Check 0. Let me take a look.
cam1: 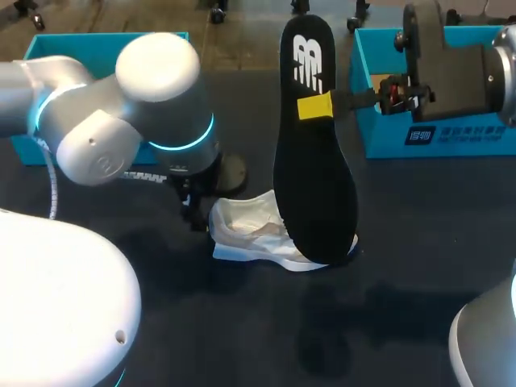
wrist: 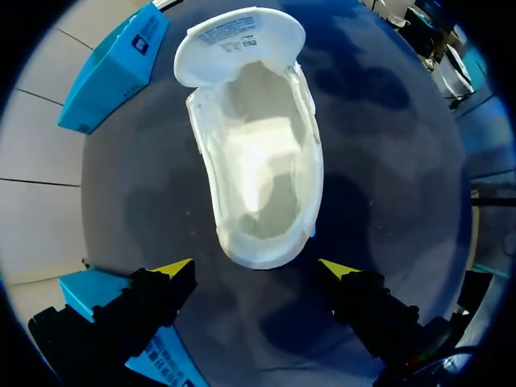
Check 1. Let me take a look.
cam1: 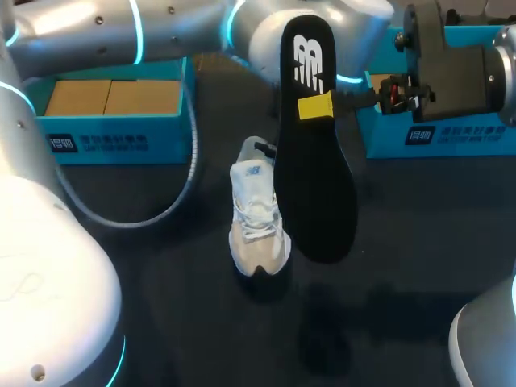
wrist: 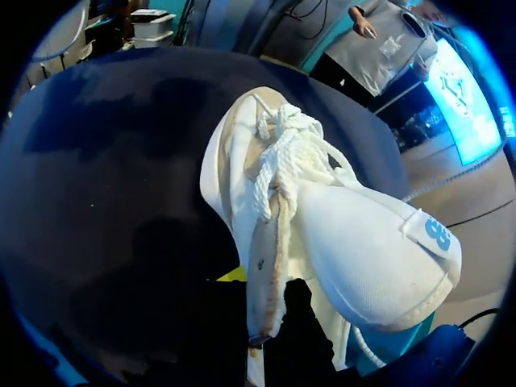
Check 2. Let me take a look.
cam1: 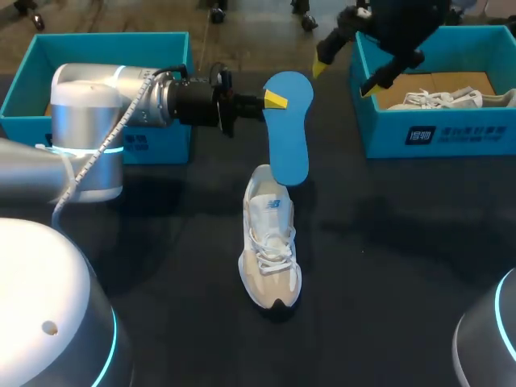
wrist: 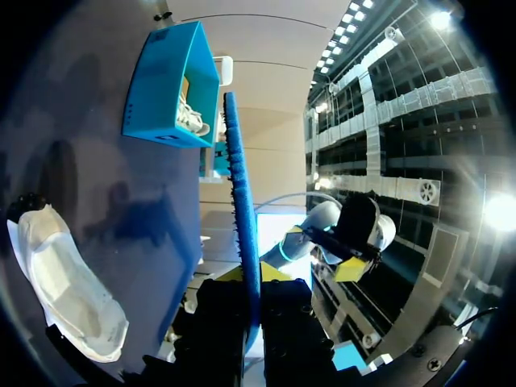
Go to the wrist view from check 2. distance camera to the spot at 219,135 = 68 in.
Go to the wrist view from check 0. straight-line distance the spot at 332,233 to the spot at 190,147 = 9 in.
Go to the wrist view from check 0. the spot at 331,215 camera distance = 7 in.
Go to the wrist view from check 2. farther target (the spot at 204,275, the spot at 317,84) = The spot at 317,84.
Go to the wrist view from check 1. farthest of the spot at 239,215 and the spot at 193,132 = The spot at 193,132.
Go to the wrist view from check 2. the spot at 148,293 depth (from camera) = 14 in.
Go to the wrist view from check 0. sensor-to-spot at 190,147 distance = 9 in.
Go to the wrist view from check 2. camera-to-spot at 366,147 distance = 169 in.
